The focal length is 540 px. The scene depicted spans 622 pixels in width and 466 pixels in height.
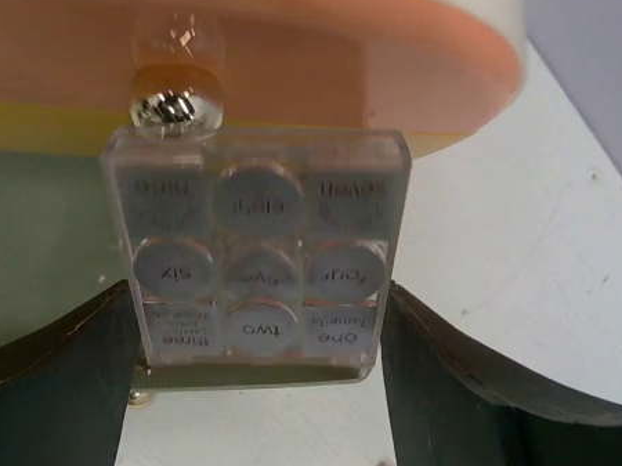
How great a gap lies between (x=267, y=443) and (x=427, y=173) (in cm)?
20.7

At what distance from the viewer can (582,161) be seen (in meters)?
0.42

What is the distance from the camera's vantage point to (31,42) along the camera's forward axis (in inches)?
3.90

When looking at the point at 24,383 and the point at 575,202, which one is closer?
the point at 24,383

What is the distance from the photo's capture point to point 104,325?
0.362 ft

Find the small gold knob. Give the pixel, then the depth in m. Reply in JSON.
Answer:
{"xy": [173, 100], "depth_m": 0.104}

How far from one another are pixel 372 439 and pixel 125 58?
320 mm

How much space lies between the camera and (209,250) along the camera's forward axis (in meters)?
0.11

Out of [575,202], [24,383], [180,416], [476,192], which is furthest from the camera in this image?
[575,202]

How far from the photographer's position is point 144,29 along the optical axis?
3.66 inches

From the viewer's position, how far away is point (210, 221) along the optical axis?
103mm

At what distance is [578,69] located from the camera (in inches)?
16.18

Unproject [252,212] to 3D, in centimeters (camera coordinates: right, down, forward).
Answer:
(-1.1, -0.4, 10.2)

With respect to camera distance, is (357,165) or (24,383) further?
(357,165)

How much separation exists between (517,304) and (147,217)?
35.3 cm

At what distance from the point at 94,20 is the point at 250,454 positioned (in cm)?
30.2

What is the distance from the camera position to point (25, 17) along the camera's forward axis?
8.9 cm

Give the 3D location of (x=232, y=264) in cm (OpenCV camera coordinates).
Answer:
(-1.6, 0.6, 11.0)
